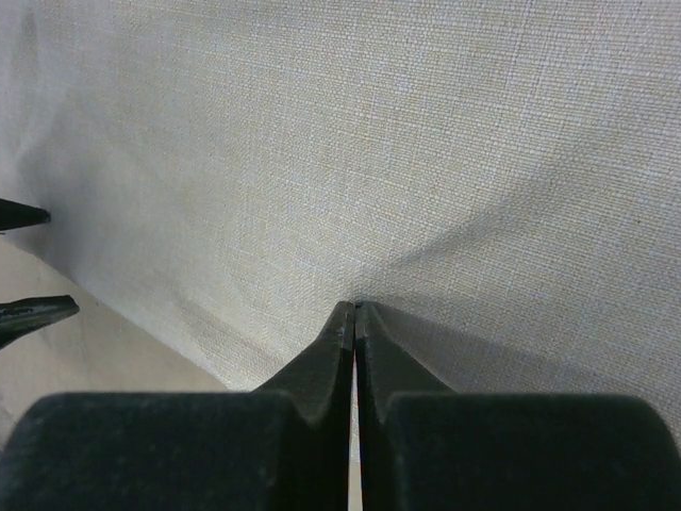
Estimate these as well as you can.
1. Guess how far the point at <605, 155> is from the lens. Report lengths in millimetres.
101
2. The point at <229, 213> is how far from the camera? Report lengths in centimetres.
17.4
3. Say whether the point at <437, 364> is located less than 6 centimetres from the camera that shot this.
nope
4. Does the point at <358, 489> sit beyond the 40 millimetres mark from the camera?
yep
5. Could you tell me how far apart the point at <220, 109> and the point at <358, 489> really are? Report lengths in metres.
0.137
